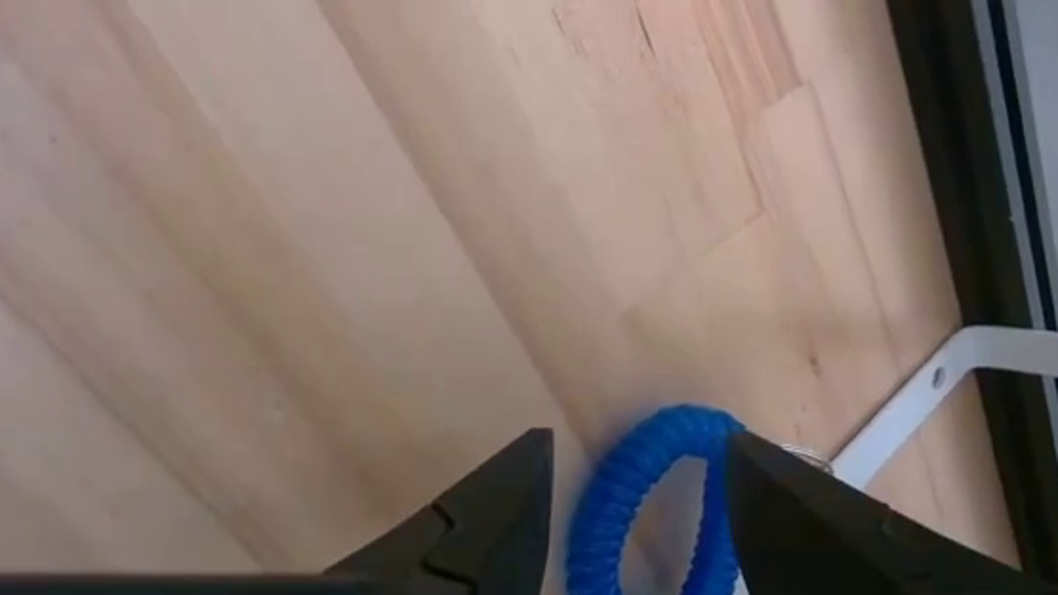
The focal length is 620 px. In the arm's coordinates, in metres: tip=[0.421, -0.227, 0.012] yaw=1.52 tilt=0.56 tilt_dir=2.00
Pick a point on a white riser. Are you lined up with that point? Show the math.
White riser: at (978, 363)
Spot straight below the gripper: (593, 427)
Offset right in the image ~ 0.132 m
Offset up in the image ~ 0.006 m
Image right, in the arm's axes = (cos(yaw), sin(yaw)) = (cos(1.52), sin(1.52)) = (0.051, 0.999)
Image up, in the arm's axes = (-sin(yaw), cos(yaw)) = (-0.999, 0.051)
Move = offset right * image right + offset up * image up = 0.132 * (0.051, 0.999) + 0.006 * (-0.999, 0.051) = (0.001, 0.132) m
Target = tip + move = (0.421, -0.227) + (0.001, 0.132) = (0.422, -0.095) m
Length of the move = sqrt(0.001**2 + 0.132**2) = 0.132 m
Lined up (within 0.02 m)? 0.132 >= 0.02, so no
